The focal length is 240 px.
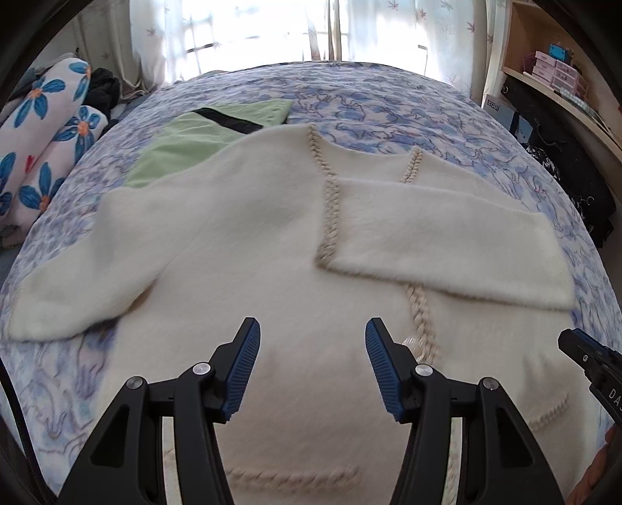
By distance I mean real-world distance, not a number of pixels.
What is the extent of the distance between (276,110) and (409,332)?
0.380 meters

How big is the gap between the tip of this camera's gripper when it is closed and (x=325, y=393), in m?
0.064

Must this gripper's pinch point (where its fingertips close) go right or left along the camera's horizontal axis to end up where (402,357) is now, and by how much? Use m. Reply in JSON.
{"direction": "right", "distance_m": 0.037}

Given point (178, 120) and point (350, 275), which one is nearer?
point (350, 275)

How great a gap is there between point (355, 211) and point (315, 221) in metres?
0.046

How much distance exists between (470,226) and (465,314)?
0.128m

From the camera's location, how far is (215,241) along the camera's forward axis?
0.764 ft

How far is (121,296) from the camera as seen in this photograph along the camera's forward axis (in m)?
0.189

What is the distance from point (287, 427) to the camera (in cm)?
13.8

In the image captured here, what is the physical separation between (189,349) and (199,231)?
0.124 metres

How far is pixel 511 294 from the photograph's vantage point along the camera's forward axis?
19.6 cm

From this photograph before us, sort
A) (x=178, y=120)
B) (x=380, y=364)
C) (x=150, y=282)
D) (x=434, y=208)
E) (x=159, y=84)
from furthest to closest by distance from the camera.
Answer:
(x=159, y=84) > (x=178, y=120) > (x=434, y=208) > (x=150, y=282) > (x=380, y=364)

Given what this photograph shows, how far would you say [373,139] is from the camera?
38.8 centimetres

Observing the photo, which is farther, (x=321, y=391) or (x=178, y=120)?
(x=178, y=120)

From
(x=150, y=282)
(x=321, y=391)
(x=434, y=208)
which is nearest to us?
(x=321, y=391)

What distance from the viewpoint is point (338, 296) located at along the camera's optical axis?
8.10 inches

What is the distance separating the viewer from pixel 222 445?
4.98 inches

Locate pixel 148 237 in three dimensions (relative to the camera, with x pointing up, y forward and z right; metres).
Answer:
(0.029, 0.223, -0.179)

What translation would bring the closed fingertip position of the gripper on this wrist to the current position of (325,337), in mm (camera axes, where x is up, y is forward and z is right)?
(-24, 52, 13)

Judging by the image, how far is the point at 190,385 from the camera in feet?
0.215

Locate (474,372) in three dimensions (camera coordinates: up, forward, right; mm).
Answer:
(-94, 154, 142)

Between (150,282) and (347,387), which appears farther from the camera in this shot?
(150,282)

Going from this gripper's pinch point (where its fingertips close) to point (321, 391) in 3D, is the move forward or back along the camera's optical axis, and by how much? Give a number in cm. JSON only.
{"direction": "forward", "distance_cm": 2.5}

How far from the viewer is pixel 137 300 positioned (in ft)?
0.658

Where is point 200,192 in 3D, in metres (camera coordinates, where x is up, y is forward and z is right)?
(0.089, 0.267, -0.135)

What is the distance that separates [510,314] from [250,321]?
25.7cm

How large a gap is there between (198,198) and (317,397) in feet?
0.820
